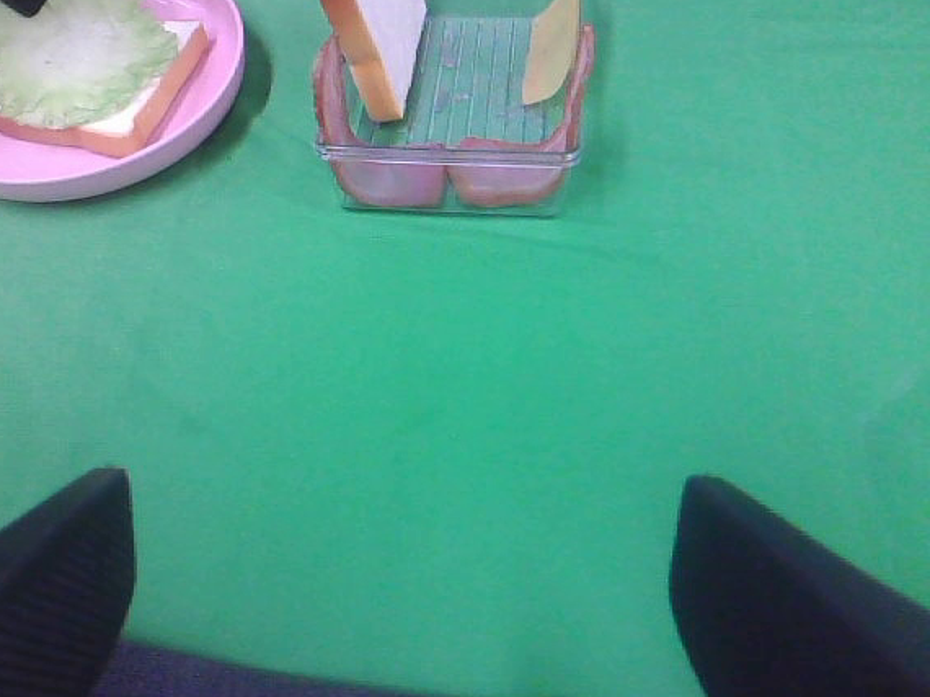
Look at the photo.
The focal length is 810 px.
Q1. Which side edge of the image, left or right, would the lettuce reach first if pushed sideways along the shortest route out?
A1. Left.

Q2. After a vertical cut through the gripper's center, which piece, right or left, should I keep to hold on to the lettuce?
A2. Left.

